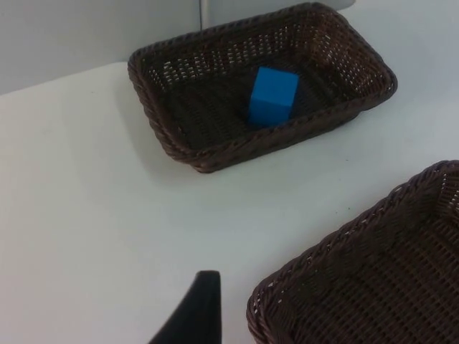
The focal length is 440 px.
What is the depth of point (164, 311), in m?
0.44
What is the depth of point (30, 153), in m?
0.54
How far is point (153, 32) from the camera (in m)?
0.62
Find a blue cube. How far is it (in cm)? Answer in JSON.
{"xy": [275, 89], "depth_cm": 51.8}
